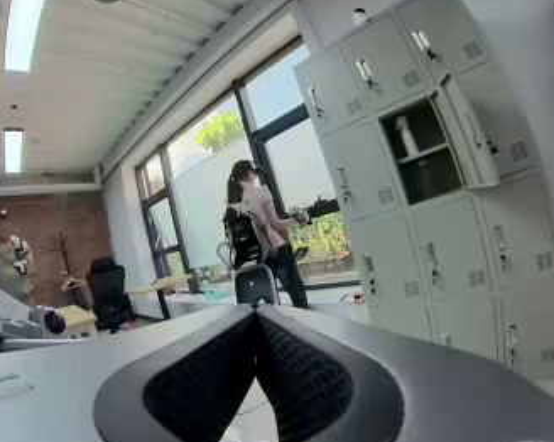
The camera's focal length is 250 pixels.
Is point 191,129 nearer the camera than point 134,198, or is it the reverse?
point 191,129
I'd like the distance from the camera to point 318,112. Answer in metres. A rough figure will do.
1.2 m
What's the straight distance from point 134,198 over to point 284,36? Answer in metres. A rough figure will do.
3.2 m
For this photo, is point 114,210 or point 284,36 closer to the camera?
point 284,36
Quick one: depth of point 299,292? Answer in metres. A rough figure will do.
2.0 m
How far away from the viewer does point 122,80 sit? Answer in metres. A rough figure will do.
2.1 m
